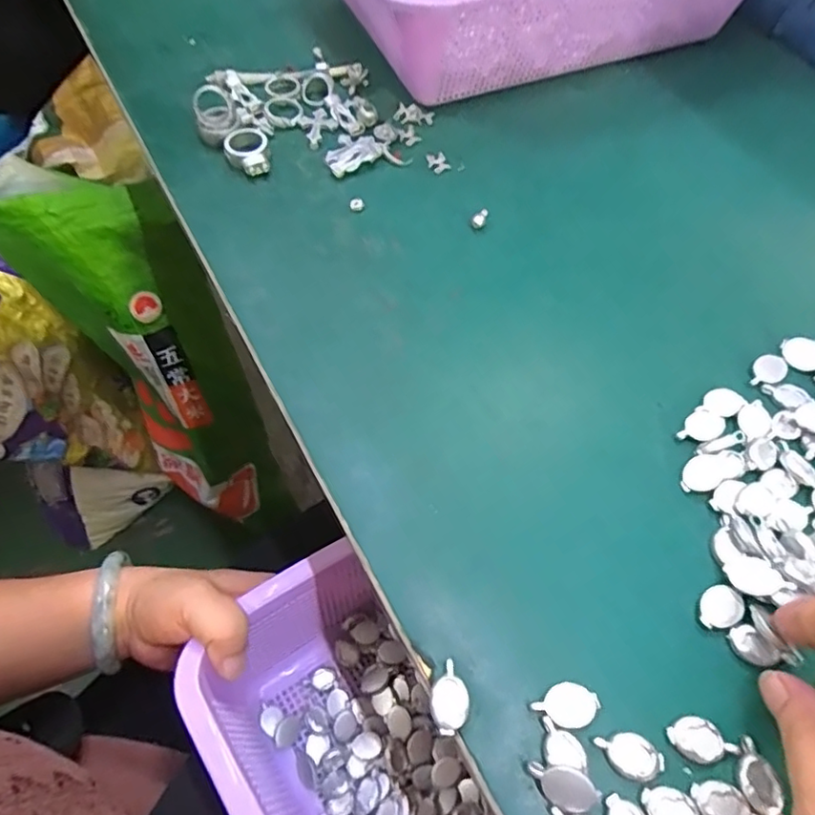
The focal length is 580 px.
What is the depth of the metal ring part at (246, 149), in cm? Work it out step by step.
Opposite edges: (249, 127), (249, 177)
True size ~ 3.0 cm
Apparent size = 177 - 127 = 50 px
Distance from the camera = focal length * true size / apparent size = 580 * 3.0 / 50 = 34.8 cm
